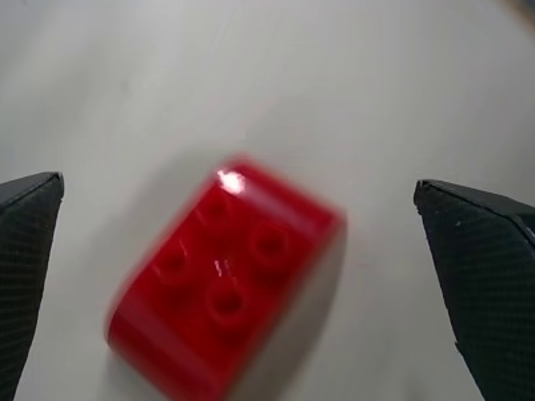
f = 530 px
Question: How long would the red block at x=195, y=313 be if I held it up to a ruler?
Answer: 58 millimeters

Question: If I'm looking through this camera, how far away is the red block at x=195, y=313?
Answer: 121 millimeters

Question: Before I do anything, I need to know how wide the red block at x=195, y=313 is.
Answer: 33 millimeters

